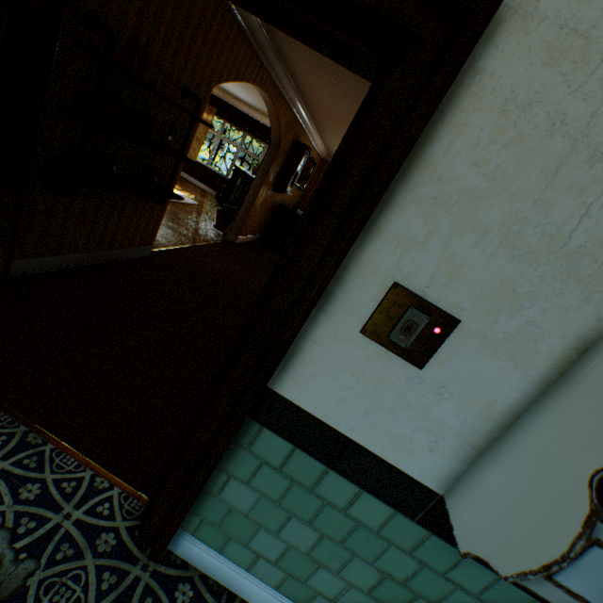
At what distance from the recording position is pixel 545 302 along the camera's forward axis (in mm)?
938

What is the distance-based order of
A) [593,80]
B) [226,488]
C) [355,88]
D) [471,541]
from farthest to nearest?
[355,88]
[226,488]
[471,541]
[593,80]

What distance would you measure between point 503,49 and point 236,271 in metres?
5.03

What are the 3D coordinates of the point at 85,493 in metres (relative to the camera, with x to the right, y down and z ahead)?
(-1.12, 0.99, 1.56)

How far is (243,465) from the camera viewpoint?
132 cm

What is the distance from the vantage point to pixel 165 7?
8.22ft

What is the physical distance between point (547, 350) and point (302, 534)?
4.09 ft

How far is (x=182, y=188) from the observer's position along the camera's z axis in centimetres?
941

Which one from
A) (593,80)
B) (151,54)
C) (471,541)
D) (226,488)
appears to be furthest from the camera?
(151,54)

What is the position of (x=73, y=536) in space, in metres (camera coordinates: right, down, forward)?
(-1.05, 1.09, 1.40)

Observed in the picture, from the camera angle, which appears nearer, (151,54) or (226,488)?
(226,488)

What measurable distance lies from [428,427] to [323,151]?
9.97 meters

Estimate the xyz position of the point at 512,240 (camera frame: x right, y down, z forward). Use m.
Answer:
(0.64, -0.18, 0.91)

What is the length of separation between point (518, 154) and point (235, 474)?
1.58 metres

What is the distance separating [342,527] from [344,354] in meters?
0.80

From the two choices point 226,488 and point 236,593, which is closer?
point 226,488

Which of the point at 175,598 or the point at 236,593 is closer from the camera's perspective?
the point at 175,598

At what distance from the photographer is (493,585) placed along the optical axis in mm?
1228

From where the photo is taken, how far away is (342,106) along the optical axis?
15.7 ft

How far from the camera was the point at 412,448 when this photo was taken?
1.15m

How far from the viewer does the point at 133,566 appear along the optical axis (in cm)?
141

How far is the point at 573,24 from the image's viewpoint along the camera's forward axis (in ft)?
2.52

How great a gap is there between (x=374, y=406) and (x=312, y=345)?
1.08 ft
